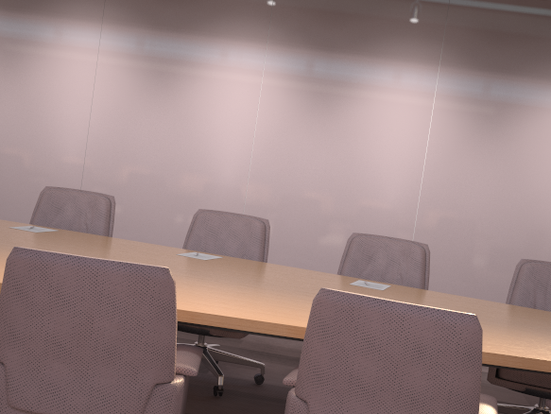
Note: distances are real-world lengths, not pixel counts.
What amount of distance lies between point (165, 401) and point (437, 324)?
828 mm

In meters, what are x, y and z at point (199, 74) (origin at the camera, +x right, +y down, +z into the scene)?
(-0.69, -1.22, 7.70)

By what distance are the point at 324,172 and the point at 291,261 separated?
0.87 m

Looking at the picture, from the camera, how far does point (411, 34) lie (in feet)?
24.5

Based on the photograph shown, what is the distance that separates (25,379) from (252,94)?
5.49 m

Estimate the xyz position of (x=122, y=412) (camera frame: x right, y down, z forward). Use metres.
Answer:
(-0.44, 0.59, 2.41)

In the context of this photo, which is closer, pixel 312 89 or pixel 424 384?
pixel 424 384

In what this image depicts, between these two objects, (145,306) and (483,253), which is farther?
(483,253)

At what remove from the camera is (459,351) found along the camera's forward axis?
232 centimetres

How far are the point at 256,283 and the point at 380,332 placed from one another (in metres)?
1.42

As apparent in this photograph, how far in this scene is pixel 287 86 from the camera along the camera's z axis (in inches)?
300

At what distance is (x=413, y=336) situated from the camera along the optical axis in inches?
91.1

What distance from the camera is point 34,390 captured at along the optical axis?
2.39 meters

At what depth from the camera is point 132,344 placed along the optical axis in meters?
2.39

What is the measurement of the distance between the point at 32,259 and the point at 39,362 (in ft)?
1.00

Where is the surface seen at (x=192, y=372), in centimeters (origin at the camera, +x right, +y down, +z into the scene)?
(-26, 51, 259)

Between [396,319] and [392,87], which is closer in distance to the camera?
[396,319]

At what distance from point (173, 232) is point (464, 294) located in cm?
271

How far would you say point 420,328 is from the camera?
7.56 feet

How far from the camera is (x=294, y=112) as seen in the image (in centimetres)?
761

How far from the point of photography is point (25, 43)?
25.8 ft
